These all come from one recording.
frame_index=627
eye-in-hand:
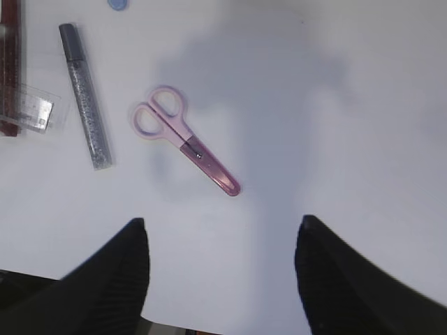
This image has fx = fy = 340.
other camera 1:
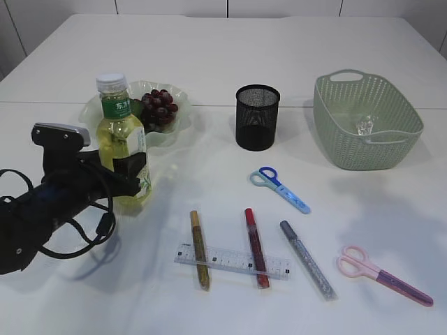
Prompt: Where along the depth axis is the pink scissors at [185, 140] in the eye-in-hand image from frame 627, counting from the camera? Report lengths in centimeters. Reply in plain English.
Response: About 31.4 cm.

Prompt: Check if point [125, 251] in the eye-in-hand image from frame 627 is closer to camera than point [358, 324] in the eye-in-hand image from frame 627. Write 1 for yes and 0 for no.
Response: 0

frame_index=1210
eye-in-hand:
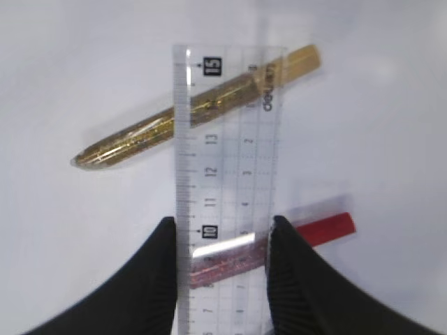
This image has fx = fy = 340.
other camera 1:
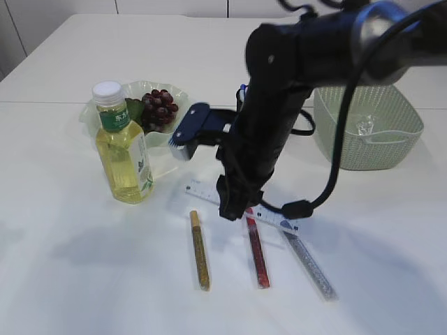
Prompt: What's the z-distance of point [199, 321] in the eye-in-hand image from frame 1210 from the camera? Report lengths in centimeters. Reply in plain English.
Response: Approximately 11.7 cm.

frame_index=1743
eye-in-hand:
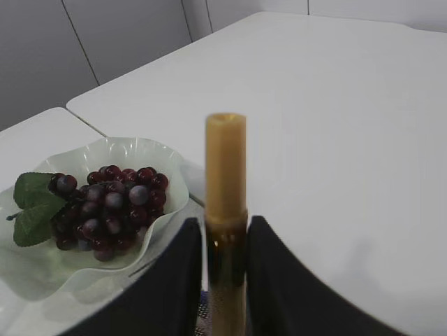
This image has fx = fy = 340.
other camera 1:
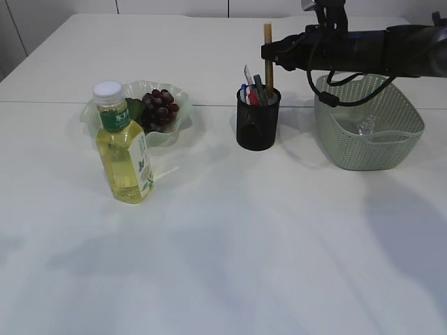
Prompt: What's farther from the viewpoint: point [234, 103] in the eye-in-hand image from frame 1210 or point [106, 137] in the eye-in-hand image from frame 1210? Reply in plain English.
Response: Point [106, 137] in the eye-in-hand image from frame 1210.

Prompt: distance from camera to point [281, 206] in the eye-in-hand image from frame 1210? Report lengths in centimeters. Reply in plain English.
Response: I'd estimate 19.5 cm.

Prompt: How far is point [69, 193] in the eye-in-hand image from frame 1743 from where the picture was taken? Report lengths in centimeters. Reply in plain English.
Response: Roughly 34.0 cm.

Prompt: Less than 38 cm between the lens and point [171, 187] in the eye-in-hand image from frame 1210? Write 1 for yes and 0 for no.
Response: 1

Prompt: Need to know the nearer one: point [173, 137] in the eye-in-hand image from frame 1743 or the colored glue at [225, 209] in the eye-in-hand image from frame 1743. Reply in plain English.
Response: The colored glue at [225, 209] in the eye-in-hand image from frame 1743 is in front.

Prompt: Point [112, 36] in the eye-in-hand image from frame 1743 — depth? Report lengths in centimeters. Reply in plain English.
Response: Depth: 106.2 cm.

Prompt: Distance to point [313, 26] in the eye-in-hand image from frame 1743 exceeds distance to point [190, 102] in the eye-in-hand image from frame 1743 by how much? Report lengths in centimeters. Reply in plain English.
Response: 18.4 cm behind.

